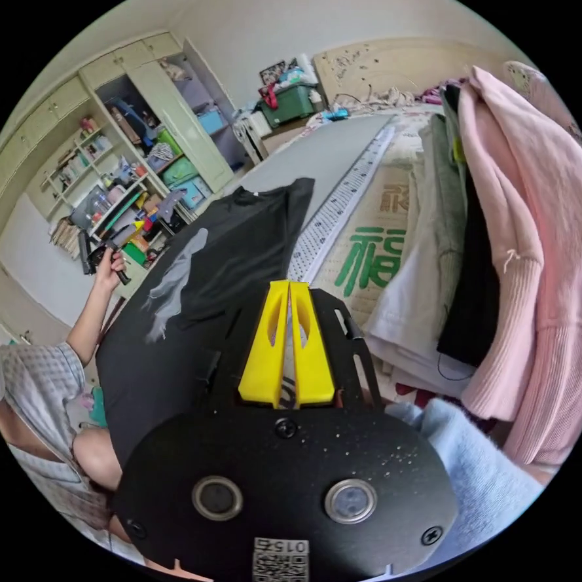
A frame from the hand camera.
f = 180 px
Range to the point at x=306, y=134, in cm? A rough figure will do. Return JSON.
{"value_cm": 79}

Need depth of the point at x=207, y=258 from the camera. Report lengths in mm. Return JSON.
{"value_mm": 329}

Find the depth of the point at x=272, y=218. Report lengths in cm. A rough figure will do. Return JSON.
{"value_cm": 31}

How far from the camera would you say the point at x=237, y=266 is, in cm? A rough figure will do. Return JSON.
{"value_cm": 27}

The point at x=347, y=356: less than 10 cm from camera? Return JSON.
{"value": true}

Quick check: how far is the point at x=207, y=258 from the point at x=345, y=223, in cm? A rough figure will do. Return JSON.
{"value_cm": 26}

